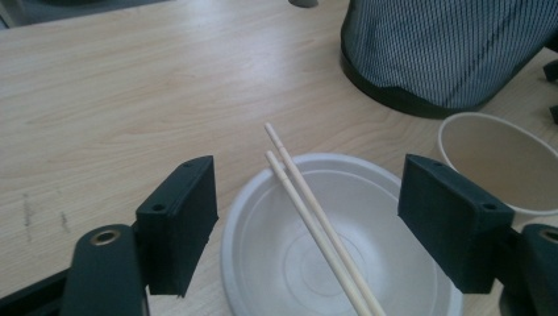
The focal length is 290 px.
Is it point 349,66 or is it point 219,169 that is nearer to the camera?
point 219,169

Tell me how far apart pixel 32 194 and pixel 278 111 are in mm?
214

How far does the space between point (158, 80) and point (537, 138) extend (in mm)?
325

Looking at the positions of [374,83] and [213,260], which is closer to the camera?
[213,260]

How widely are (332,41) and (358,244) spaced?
28.6 centimetres

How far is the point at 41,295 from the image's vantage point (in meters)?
0.058

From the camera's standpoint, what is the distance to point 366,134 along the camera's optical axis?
28.2cm

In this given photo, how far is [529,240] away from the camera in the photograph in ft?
0.199

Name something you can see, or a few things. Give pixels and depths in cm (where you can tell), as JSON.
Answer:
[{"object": "chopsticks", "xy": [319, 212]}, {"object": "bowl", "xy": [273, 263], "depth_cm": 19.1}]

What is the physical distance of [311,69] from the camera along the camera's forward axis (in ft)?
1.129

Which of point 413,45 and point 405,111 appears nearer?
point 413,45

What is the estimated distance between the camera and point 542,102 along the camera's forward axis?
0.340 metres

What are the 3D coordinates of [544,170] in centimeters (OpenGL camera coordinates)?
(16.1, -0.7, -17.2)

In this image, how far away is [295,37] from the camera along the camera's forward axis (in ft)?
1.268

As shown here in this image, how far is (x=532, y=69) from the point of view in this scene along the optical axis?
385mm

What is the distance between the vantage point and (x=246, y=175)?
23.9 cm

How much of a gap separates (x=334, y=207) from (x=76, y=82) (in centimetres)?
28.7

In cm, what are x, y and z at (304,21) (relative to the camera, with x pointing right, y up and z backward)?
(3.7, 20.0, -41.8)
